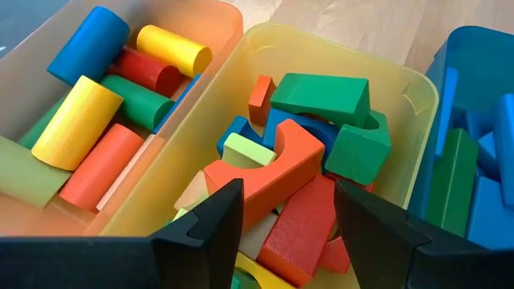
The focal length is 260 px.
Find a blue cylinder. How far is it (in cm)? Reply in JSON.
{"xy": [87, 44], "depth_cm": 18.7}
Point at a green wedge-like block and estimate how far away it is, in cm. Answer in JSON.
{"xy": [321, 96], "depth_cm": 16.7}
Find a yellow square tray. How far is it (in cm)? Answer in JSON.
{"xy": [418, 100], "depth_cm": 16.2}
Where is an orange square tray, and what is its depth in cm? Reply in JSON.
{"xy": [32, 56], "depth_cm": 18.0}
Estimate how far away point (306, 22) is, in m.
0.27
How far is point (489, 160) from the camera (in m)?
0.17
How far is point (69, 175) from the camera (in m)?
0.17
